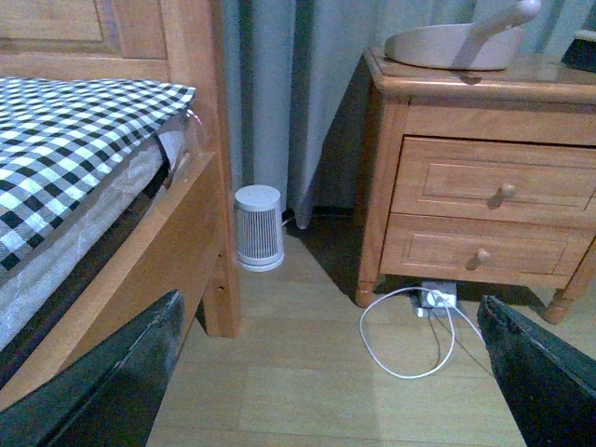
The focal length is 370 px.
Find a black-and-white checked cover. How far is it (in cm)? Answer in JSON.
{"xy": [74, 140], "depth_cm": 28.2}
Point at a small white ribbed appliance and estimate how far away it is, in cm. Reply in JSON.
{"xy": [258, 226], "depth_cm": 89.7}
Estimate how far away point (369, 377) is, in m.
0.705
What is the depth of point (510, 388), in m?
0.087
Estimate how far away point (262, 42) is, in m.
0.813
